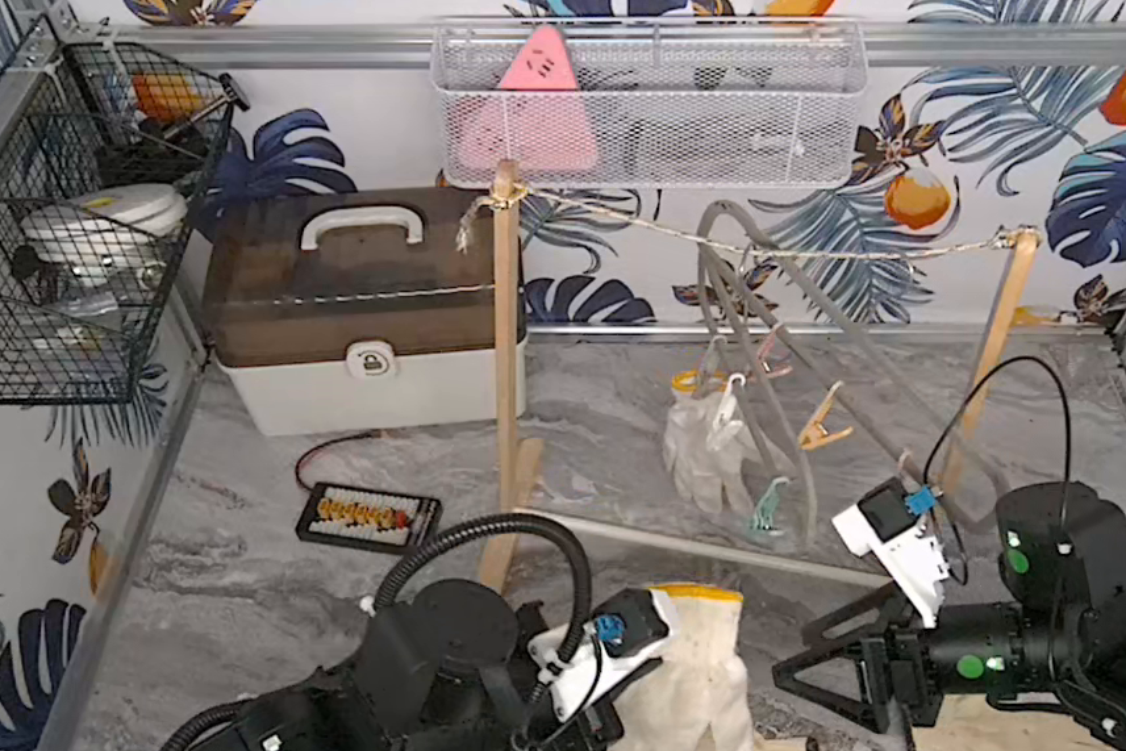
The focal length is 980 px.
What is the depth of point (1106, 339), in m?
1.267
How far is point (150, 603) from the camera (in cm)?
100.0
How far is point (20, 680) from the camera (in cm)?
92.6
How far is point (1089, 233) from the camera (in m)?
1.162
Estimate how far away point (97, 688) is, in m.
0.952
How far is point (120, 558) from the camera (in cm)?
108.7
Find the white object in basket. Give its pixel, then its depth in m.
(108, 234), 0.816 m
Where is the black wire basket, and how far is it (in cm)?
(46, 259), 83.0 cm
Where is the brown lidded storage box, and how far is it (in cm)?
(338, 307), 97.3 cm
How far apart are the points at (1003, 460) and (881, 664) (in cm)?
59.7
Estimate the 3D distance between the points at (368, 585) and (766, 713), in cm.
42.0
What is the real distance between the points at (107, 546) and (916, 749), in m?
0.869
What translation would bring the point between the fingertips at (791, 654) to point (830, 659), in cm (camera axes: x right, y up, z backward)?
1.4, 1.0, 6.4
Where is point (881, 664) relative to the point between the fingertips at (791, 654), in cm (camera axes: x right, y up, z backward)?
3.9, 1.3, 9.0
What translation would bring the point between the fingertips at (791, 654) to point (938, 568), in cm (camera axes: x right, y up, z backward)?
8.4, 6.7, 5.7
